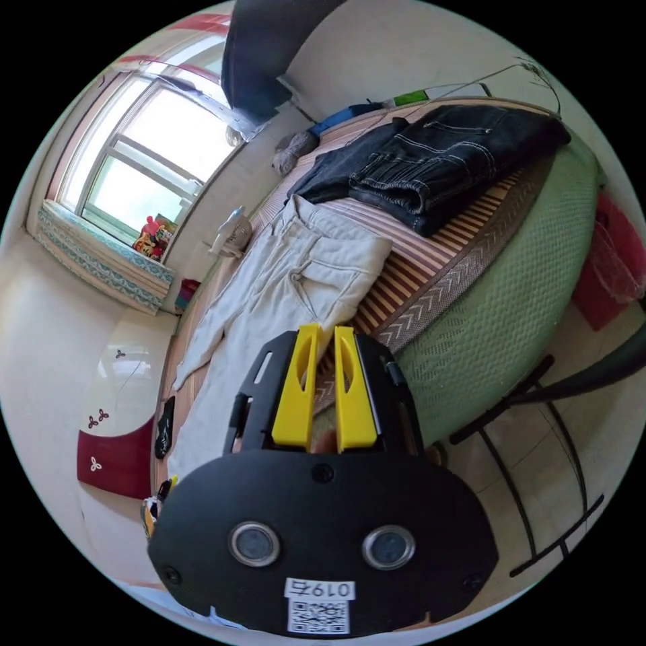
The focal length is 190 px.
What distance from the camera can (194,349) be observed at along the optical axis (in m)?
0.804

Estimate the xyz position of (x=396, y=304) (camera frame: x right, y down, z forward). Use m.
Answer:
(0.080, -0.028, 0.208)

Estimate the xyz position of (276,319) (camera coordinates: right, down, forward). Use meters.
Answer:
(-0.093, -0.017, 0.340)

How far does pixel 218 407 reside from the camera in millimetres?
438

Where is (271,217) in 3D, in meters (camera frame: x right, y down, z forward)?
(-0.281, -0.562, 0.844)

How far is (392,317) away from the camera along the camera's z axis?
0.204 meters

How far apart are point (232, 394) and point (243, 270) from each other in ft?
1.493

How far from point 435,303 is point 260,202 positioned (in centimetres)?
191.9

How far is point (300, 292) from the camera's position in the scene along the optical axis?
30.6 centimetres

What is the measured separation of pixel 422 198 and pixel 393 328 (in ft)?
0.495

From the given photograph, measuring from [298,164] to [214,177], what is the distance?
0.911m

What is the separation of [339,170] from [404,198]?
0.290 meters

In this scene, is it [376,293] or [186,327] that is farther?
[186,327]

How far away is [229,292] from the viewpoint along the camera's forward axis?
2.244ft

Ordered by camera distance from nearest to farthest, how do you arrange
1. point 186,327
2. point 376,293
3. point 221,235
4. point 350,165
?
point 376,293
point 350,165
point 221,235
point 186,327

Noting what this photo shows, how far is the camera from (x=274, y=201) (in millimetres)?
1006

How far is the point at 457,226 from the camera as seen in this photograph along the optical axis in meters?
0.190

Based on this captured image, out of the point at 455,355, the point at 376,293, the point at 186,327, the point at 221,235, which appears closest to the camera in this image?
the point at 455,355

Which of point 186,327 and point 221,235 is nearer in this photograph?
point 221,235

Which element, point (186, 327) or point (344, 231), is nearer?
point (344, 231)

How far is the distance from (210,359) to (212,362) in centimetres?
7.2

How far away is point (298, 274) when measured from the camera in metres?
0.311

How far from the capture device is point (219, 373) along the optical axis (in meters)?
0.492
